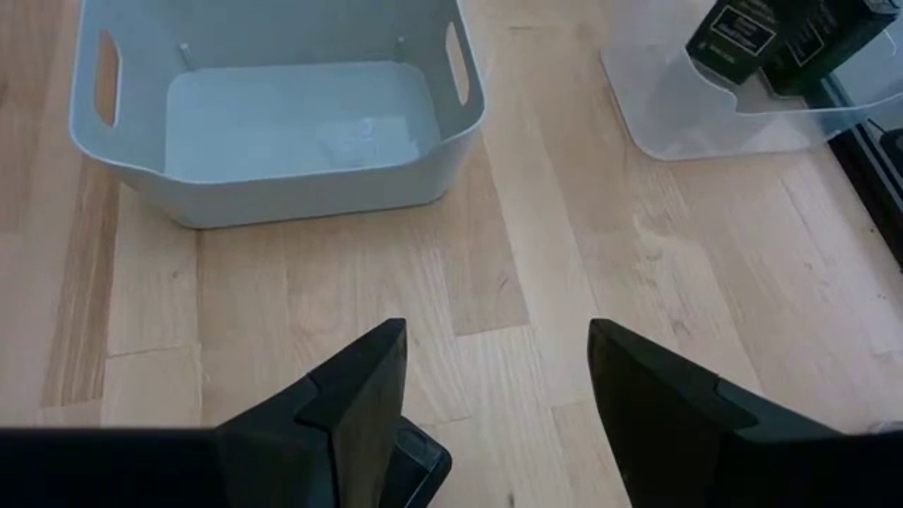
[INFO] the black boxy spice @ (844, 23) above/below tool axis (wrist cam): 98 millimetres up
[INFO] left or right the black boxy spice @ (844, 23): right
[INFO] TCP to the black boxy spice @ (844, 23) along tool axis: 272 millimetres
